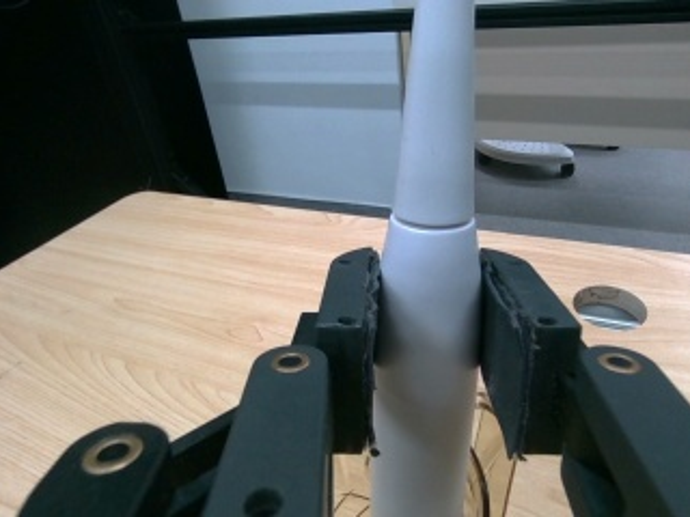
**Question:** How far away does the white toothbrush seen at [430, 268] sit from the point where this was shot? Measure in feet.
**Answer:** 0.3 feet, roughly.

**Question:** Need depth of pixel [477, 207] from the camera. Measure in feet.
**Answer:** Roughly 5.0 feet from the viewpoint.

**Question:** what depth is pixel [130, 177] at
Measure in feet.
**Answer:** Maybe 4.7 feet.

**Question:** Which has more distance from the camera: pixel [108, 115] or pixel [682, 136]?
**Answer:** Pixel [108, 115], it's more distant.

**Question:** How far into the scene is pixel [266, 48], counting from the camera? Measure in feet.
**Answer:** It's 4.6 feet away.

